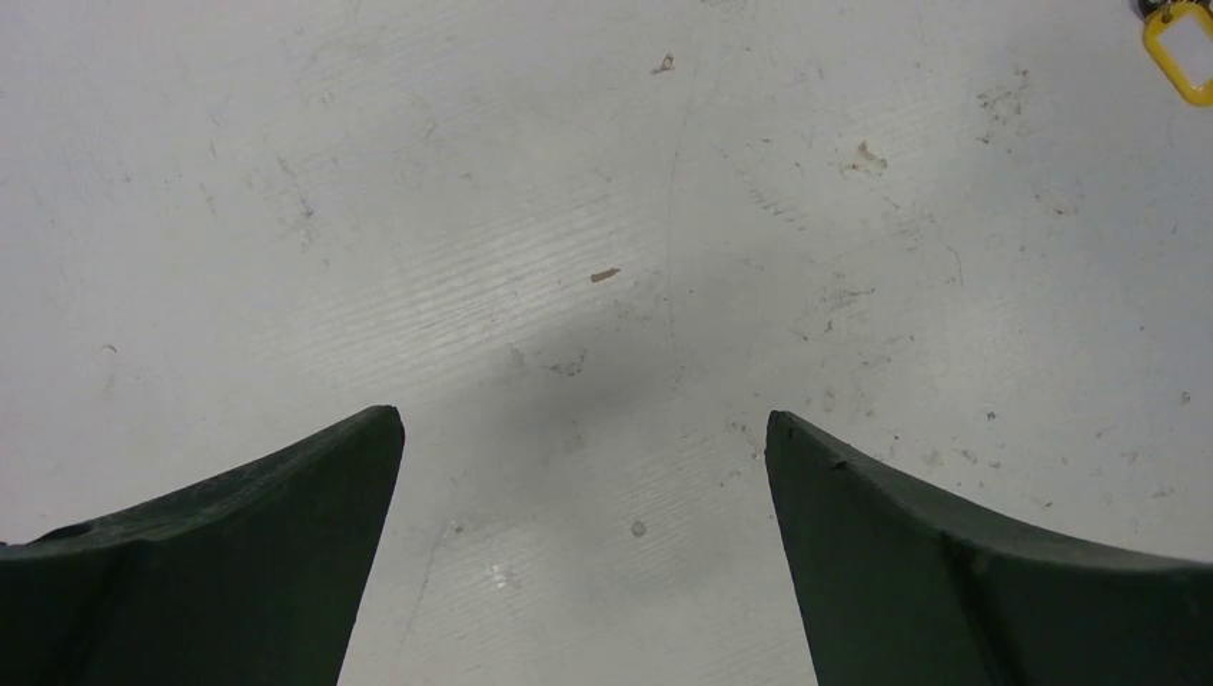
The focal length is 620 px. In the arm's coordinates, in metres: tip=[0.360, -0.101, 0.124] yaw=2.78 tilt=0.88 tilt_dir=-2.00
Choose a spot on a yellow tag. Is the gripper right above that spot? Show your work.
Yellow tag: pixel (1185, 49)
Where the gripper would land: (572, 388)
Gap right in the image ≈ 0.274 m
Gap up in the image ≈ 0.153 m
Image right, in the arm's axes = (cos(yaw), sin(yaw)) = (cos(2.78), sin(2.78)) = (-0.935, 0.354)
Image up, in the arm's axes = (-sin(yaw), cos(yaw)) = (-0.354, -0.935)
Move = gap right · image right + gap up · image up = 0.274 · (-0.935, 0.354) + 0.153 · (-0.354, -0.935) = (-0.310, -0.046) m
Target = tip + move = (0.360, -0.101) + (-0.310, -0.046) = (0.050, -0.147) m
Length of the move = √((-0.310)² + (-0.046)²) = 0.313 m
Lined up (within 0.02 m)? 0.313 ≥ 0.02, so no
